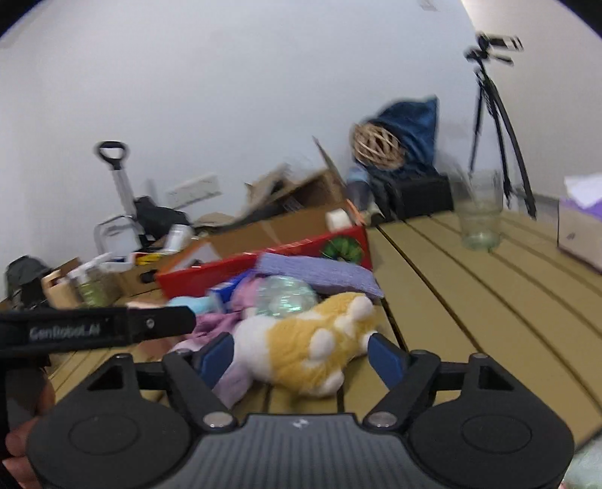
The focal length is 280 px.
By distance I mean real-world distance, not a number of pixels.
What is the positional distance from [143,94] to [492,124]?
63.97 inches

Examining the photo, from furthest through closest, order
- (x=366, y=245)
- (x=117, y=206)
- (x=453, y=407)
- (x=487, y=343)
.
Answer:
1. (x=117, y=206)
2. (x=366, y=245)
3. (x=487, y=343)
4. (x=453, y=407)

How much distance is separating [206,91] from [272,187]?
62.9 cm

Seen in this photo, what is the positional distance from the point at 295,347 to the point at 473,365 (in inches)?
5.02

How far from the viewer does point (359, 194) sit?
70.0 centimetres

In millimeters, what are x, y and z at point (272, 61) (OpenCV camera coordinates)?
(-124, -864, 915)

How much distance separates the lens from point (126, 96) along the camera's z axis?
37.28 inches

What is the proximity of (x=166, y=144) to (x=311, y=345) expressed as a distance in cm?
122.5

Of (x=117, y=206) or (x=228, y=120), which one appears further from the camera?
(x=117, y=206)

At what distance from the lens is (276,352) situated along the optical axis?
0.630 feet

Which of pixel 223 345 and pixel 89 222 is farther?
pixel 89 222

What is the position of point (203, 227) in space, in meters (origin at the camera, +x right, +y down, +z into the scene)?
(-0.289, -0.128, 0.777)

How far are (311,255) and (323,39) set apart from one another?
107.2 centimetres

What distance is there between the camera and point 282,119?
1011 mm

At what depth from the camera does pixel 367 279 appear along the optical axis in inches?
11.75

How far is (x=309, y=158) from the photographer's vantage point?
106.4 centimetres

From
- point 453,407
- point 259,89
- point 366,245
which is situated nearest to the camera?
point 453,407

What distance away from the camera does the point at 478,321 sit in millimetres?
216

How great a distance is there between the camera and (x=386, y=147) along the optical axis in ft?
2.864

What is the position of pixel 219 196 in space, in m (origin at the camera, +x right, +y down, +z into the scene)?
(-0.357, -0.321, 1.134)

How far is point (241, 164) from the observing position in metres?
1.082

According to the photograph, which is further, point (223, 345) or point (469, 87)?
point (469, 87)

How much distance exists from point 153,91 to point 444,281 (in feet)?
4.447
